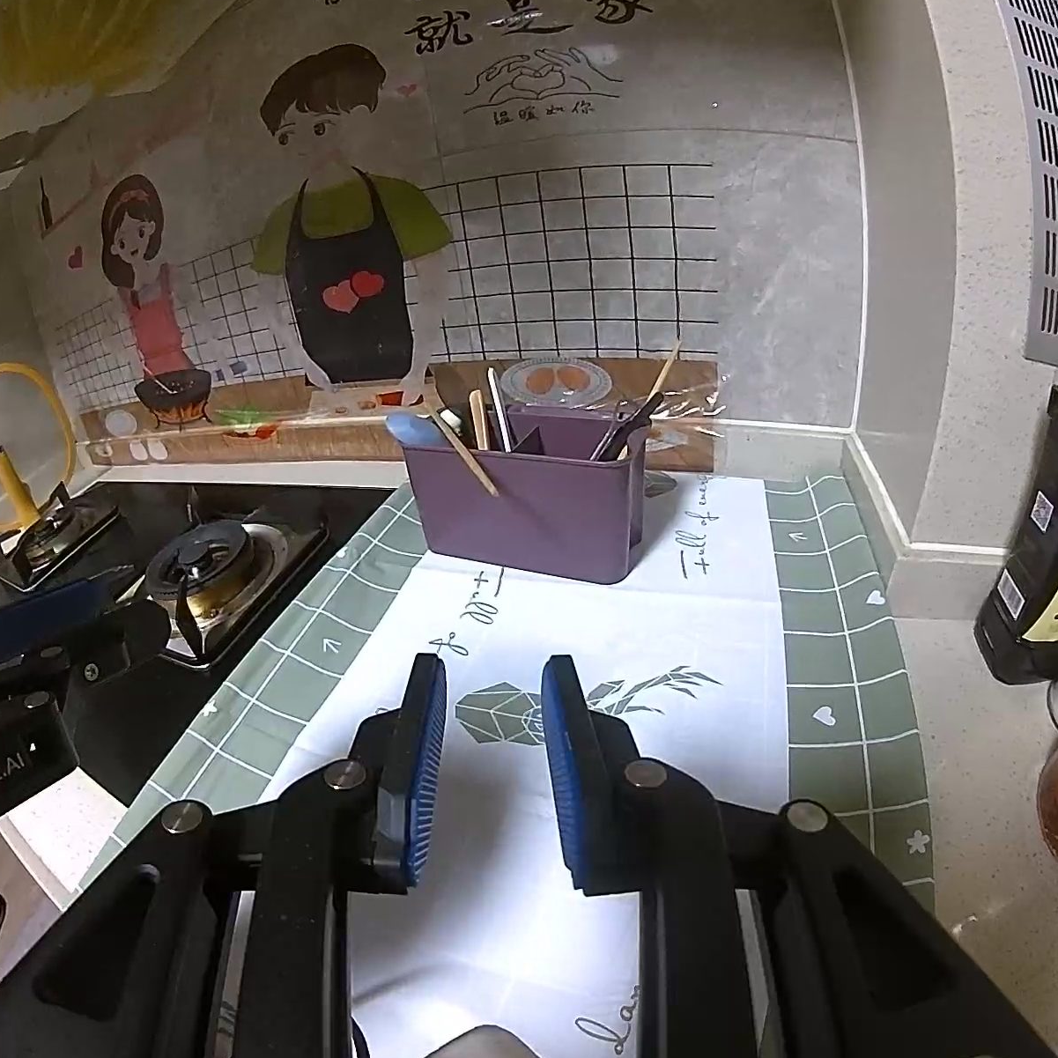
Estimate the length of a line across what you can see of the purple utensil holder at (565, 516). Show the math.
Physical size ≈ 13.4 cm
Edges: (516, 567), (528, 406)
Size in pixels = √((528 - 516)² + (567 - 406)²) = 161 px
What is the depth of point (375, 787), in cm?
7.9
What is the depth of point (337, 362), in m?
0.618
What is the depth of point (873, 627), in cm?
30.3
